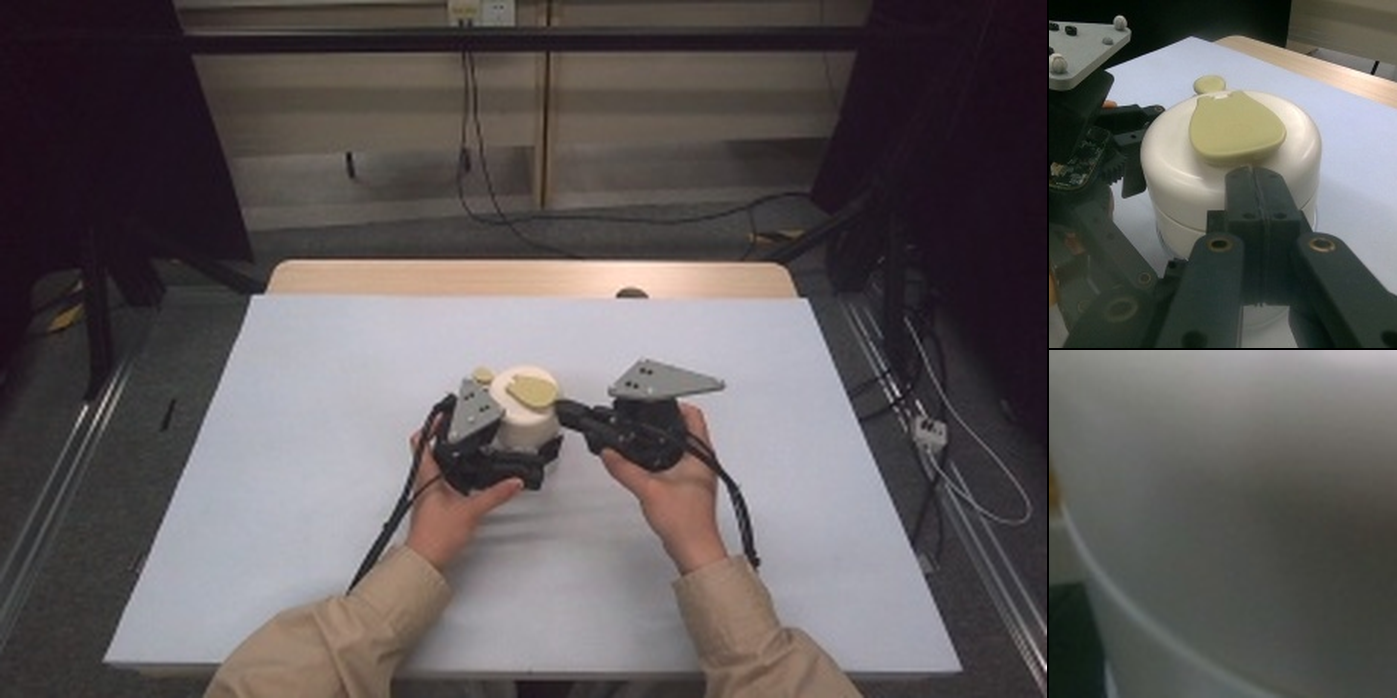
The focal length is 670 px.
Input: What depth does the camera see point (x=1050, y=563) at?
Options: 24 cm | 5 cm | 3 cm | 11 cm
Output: 5 cm
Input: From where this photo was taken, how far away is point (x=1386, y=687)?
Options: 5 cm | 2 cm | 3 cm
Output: 3 cm
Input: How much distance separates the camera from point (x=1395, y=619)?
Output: 3 cm
